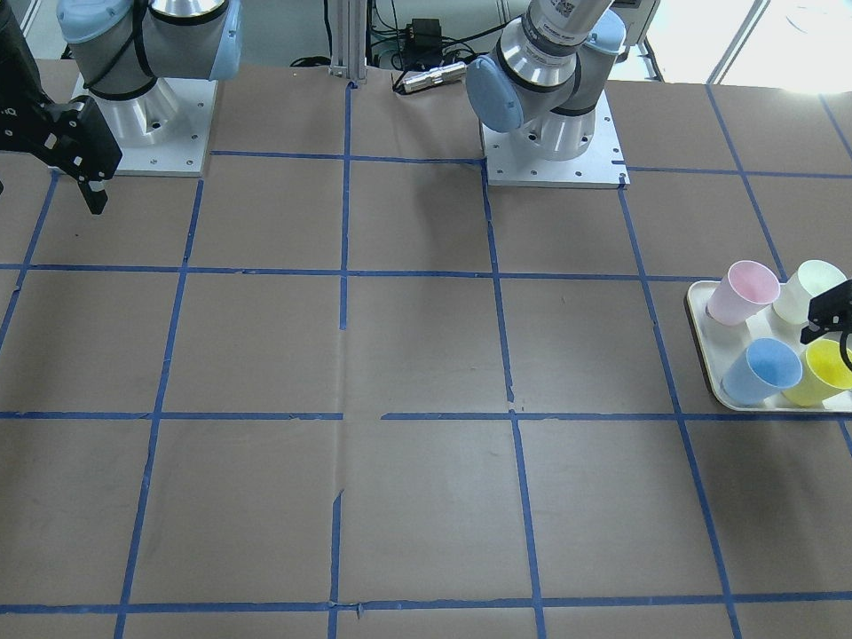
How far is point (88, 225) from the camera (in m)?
0.99
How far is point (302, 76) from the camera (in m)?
1.18
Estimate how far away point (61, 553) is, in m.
0.75
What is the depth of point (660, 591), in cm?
75.7
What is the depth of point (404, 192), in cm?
105.2
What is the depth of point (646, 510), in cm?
80.5
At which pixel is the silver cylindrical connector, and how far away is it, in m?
(437, 74), 1.176 m
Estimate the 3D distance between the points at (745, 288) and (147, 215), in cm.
94.3
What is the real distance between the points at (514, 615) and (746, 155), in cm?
93.0
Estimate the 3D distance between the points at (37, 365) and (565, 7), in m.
0.85
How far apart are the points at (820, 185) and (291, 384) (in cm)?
99.4
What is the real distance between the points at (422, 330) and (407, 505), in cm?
25.8
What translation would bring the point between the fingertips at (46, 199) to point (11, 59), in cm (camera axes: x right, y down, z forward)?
4.4, -6.9, -12.1
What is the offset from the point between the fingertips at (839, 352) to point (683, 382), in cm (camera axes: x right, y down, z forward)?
-10.4, 5.1, 16.9
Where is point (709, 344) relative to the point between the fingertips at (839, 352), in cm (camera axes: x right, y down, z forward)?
-4.9, -0.3, 20.3
